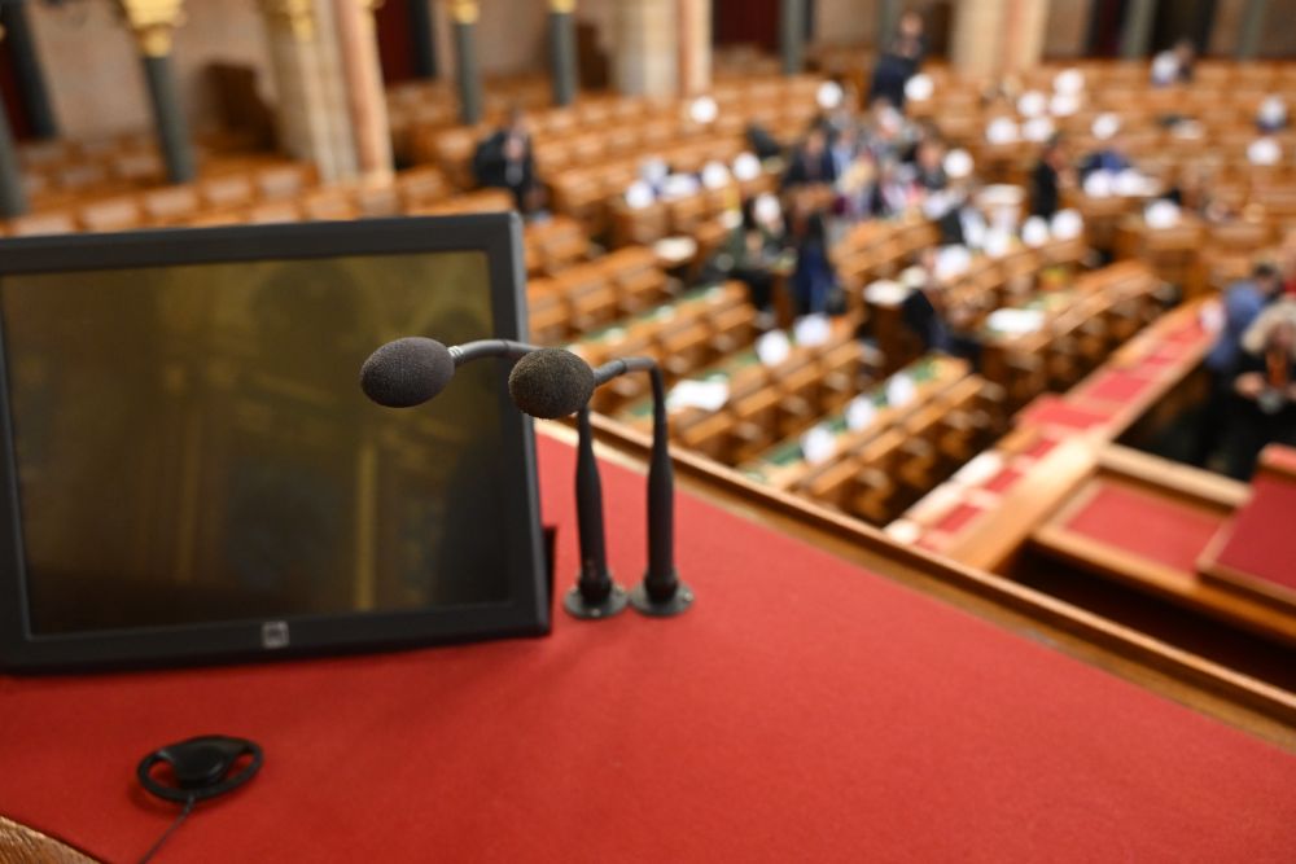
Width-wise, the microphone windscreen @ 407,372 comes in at 3.2 cm.
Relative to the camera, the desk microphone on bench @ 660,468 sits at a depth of 87.5 cm.
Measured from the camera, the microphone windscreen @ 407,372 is 70.5 cm away.
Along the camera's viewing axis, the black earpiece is 79.1 cm out.
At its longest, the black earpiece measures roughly 6.6 cm.
